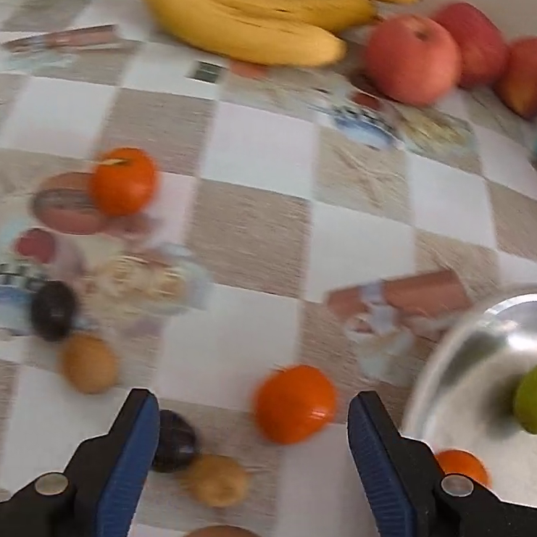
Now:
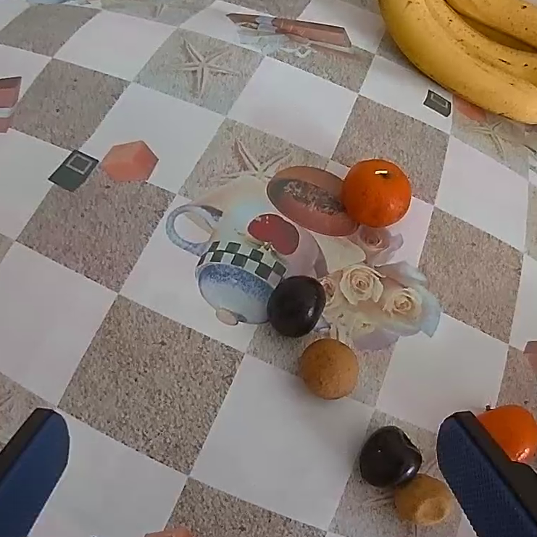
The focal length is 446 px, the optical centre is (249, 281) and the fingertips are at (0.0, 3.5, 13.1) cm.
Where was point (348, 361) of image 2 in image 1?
[95, 354]
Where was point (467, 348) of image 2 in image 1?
[250, 314]
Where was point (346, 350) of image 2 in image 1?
[94, 344]
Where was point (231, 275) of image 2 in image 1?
[2, 295]
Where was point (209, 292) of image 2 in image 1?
out of view
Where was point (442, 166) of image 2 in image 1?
[208, 134]
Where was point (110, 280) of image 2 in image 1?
out of view
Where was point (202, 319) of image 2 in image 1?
out of view
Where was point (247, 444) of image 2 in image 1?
[38, 448]
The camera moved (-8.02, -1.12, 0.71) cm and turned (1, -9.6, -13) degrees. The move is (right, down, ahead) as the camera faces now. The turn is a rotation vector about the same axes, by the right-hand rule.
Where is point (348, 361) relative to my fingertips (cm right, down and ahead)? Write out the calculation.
Match in image 1: (95, 354)
Lens distortion: small
Corrected for the turn = (95, 354) rotated by (-1, 9.6, 13) degrees = (161, 332)
Shift in x = 161 - 348 = -187 px
Pixels from centre = 161 - 249 = -88 px
Depth = (focal length * move right - pixels from centre * move ahead) / shift = (446 * (-8.02) - (-88) * 0.71) / (-187) = (-3576.92 - (-62.48)) / (-187) = -3514.44 / (-187) = 18.8 cm
Right of the camera ≈ 4.3 cm
Down from the camera ≈ 3.5 cm
Offset = (right, down, depth) - fingertips = (4.3, 3.5, 18.8) - (0.0, 3.5, 13.1) = (4.3, 0.0, 5.7) cm
Is that point where the fingertips would close? no
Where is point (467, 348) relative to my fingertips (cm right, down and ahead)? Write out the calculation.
Match in image 1: (250, 314)
Lens distortion: too large to triangulate
Estimated depth ≈ 20.9 cm
Right of the camera ≈ 11.3 cm
Down from the camera ≈ 3.5 cm
Offset = (right, down, depth) - fingertips = (11.3, 3.5, 20.9) - (0.0, 3.5, 13.1) = (11.3, 0.0, 7.8) cm
Is that point where the fingertips would close? no
